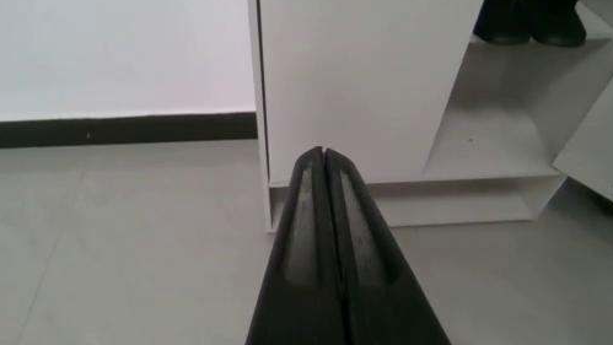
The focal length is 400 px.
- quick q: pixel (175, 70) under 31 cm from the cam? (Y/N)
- N
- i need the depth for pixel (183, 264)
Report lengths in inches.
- 21.4 in
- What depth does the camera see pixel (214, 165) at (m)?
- 0.660 m
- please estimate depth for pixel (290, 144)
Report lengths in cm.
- 44.8 cm
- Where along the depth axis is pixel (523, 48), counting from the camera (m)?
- 0.591 m
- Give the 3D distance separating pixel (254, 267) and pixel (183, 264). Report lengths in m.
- 0.098 m
